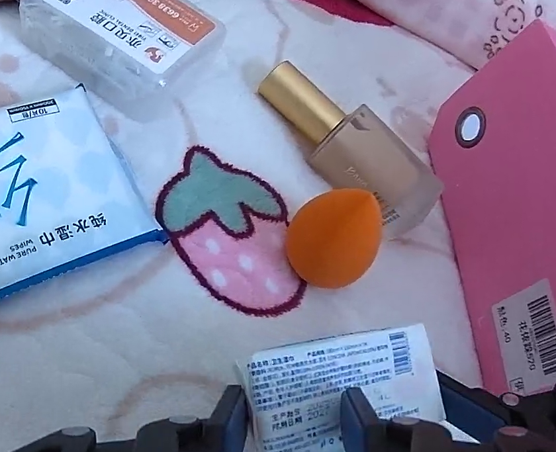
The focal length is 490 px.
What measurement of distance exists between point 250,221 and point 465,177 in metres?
0.134

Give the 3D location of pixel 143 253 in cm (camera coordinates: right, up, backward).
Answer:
(-5.4, -1.0, -19.5)

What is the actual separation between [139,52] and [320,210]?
0.105m

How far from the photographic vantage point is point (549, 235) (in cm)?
21.4

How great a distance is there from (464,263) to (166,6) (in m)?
0.209

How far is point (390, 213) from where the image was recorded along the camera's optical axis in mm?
255

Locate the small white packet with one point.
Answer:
(339,379)

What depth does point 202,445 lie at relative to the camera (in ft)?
0.337

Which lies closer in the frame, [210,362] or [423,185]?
[210,362]

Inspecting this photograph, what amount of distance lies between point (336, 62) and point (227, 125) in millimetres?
102

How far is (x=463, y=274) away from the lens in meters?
0.267

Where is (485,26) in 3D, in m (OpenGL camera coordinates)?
(0.168, 0.169, -0.361)

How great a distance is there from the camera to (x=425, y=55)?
1.180 ft

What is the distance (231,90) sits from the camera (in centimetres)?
25.6

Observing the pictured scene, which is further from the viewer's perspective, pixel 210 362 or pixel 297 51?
pixel 297 51

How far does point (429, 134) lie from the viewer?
0.309m

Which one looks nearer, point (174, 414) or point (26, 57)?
point (174, 414)

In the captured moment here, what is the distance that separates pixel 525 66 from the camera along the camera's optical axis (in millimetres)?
237
